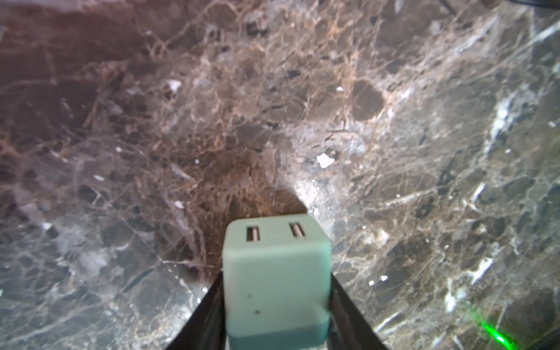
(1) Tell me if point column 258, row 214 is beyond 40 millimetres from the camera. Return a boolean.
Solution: True
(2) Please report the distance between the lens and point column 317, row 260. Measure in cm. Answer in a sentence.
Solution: The estimated depth of point column 317, row 260 from the camera is 7.0 centimetres.
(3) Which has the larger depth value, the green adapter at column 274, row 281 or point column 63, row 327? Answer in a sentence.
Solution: Measured from the camera, the farther of the green adapter at column 274, row 281 and point column 63, row 327 is point column 63, row 327.
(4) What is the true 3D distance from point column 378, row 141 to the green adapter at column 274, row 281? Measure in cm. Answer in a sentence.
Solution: A string stretched from point column 378, row 141 to the green adapter at column 274, row 281 would measure 7.4 centimetres.
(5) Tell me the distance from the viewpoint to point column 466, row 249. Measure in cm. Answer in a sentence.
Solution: From the lens, point column 466, row 249 is about 12.1 centimetres away.
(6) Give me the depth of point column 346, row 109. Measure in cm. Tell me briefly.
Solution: The depth of point column 346, row 109 is 8.8 centimetres.
